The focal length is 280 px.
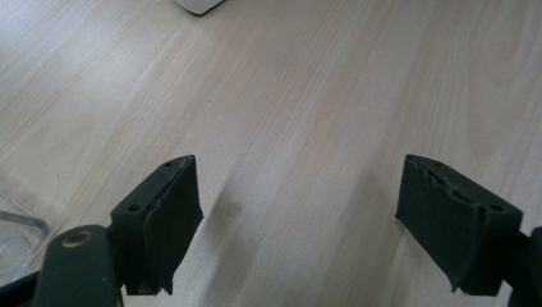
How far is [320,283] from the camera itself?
10.1 centimetres

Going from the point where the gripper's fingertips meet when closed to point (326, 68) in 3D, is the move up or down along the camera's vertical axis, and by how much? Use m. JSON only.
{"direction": "up", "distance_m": 0.049}

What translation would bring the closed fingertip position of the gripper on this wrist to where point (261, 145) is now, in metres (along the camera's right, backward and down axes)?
(-0.014, -0.010, -0.011)

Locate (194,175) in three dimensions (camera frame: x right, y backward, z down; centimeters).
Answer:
(-2.6, -9.3, 0.7)

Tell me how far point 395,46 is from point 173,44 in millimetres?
116

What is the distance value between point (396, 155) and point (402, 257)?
4.0cm

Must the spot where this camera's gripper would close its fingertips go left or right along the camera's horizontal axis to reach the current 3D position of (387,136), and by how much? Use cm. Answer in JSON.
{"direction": "right", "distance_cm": 4.1}

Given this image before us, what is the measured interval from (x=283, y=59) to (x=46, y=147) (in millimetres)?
124

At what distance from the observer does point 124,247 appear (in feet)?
0.210

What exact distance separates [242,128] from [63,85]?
104 millimetres

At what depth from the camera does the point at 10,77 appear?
0.505ft

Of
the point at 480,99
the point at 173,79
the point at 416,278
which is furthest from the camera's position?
the point at 173,79

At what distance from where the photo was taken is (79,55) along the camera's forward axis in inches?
6.09

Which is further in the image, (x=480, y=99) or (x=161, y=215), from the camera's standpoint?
(x=480, y=99)

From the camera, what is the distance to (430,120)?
120mm

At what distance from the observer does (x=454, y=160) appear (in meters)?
0.112

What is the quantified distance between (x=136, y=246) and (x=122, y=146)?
0.265 ft

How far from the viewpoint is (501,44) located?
13.1cm

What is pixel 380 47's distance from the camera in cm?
13.6

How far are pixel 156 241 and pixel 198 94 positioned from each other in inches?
3.40

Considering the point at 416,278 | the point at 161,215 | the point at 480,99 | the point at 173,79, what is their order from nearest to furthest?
1. the point at 161,215
2. the point at 416,278
3. the point at 480,99
4. the point at 173,79

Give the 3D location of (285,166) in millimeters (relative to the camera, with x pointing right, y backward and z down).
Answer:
(6, -119, 6)

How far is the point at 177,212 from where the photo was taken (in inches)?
3.09

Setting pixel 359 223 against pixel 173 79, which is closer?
pixel 359 223

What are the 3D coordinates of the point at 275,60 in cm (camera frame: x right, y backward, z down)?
(0.2, -13.9, -4.7)

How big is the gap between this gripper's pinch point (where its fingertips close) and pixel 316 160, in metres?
0.012
